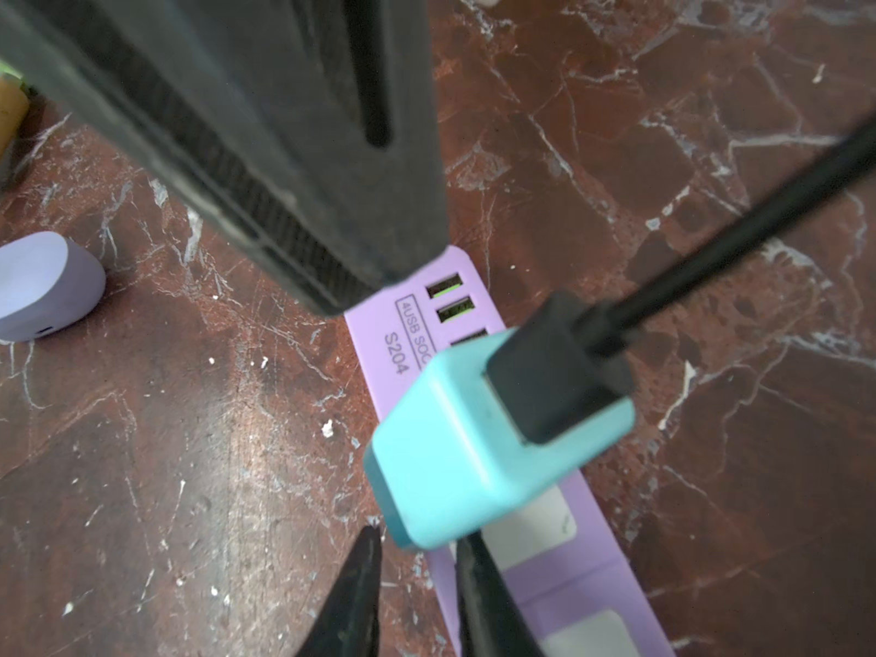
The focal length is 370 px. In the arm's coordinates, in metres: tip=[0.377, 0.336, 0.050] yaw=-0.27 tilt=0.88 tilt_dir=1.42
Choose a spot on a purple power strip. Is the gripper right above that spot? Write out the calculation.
Purple power strip: at (575, 589)
Spot straight below the gripper: (417, 541)
Gap right in the image ≈ 0.039 m
Gap up in the image ≈ -0.009 m
Image right, in the arm's axes = (cos(yaw), sin(yaw)) = (cos(-0.27), sin(-0.27)) = (0.964, -0.267)
Image up, in the arm's axes = (-sin(yaw), cos(yaw)) = (0.267, 0.964)
Move = gap right · image right + gap up · image up = 0.039 · (0.964, -0.267) + (-0.009) · (0.267, 0.964) = (0.035, -0.019) m
Target = tip + move = (0.377, 0.336) + (0.035, -0.019) = (0.412, 0.317) m
Distance to move = √(0.035² + (-0.019)²) = 0.040 m
Lined up (within 0.02 m)? 0.040 ≥ 0.02, so no
